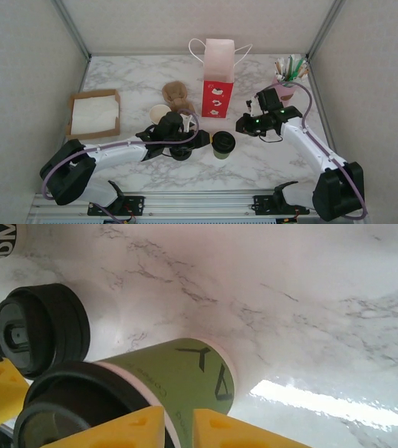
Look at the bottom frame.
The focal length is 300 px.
[INFO] lateral correction for the loose black lid near (40, 327) (inches; count left as positive): 4.7
[INFO] fingertip plane to the loose black lid near (40, 327) (inches): 6.1
